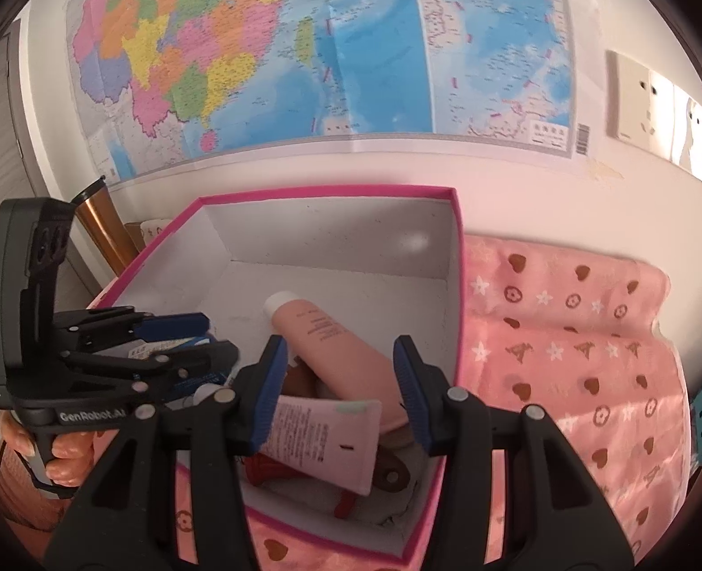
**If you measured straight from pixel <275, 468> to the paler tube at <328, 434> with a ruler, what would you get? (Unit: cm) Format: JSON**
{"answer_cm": 6.6}

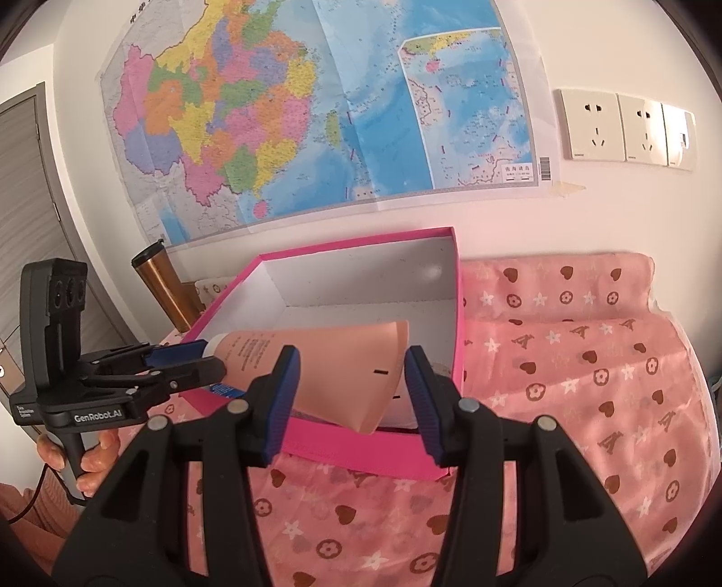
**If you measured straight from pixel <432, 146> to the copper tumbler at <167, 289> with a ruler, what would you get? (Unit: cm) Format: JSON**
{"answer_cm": 54.1}

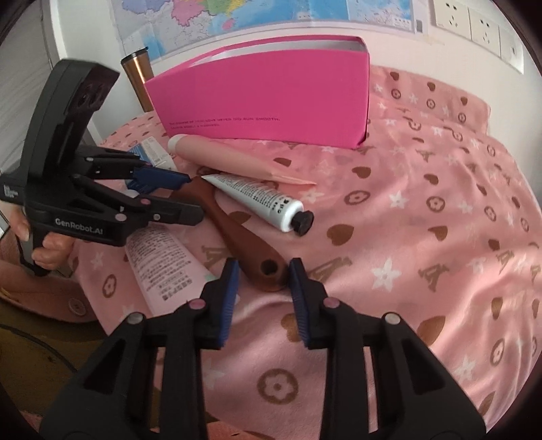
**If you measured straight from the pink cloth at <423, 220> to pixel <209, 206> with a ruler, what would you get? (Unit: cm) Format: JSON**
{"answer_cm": 17.1}

